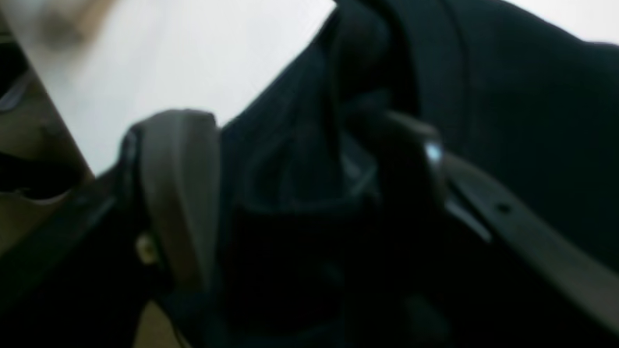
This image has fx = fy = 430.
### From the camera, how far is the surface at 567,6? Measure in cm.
23 cm.

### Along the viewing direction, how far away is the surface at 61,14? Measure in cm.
Maybe 28 cm.

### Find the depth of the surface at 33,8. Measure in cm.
Looks like 29 cm.

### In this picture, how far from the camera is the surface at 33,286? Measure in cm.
6 cm from the camera.

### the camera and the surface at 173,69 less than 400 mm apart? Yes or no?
Yes

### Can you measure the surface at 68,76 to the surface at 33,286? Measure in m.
Looks like 0.25 m.

